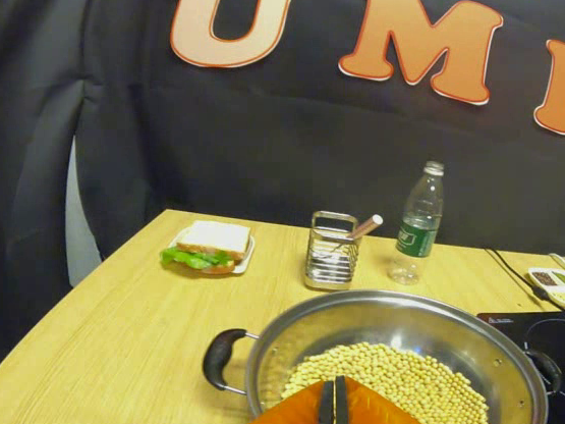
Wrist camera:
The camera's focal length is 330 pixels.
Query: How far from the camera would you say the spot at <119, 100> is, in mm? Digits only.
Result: 766
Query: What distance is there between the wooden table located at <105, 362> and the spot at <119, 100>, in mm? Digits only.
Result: 762
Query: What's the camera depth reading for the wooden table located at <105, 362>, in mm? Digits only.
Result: 273
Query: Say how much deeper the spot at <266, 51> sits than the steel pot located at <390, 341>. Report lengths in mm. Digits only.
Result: 357
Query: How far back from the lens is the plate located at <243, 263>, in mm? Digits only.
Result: 501
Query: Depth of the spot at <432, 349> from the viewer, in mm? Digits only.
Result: 288
